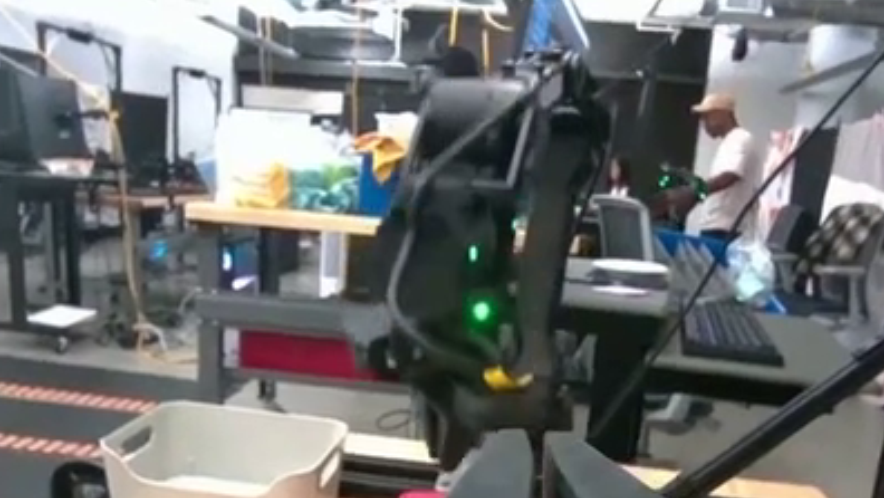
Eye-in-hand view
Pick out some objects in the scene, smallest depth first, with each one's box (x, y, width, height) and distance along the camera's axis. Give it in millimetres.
black keyboard: [681, 301, 103, 65]; 1327 mm
computer monitor: [592, 197, 64, 64]; 2199 mm
computer monitor: [9, 71, 83, 90]; 3728 mm

